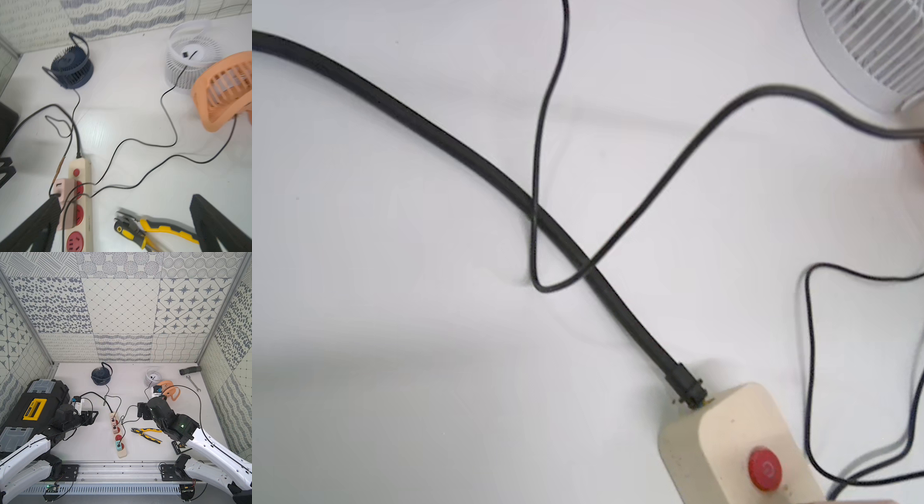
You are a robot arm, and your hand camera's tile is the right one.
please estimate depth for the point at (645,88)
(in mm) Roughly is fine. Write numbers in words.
Three hundred eleven millimetres
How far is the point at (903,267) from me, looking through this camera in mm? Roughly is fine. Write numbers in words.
Three hundred forty-eight millimetres
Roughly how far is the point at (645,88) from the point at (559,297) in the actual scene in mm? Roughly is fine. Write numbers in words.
One hundred forty-three millimetres
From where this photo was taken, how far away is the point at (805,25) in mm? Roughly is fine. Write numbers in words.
Four hundred twenty-one millimetres
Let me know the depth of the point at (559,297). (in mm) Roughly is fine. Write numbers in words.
Two hundred twenty-nine millimetres
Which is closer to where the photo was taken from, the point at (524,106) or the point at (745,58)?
The point at (524,106)
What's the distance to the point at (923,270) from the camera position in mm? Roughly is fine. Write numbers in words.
Three hundred fifty-seven millimetres
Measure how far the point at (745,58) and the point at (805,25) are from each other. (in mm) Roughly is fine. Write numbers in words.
Ninety-two millimetres
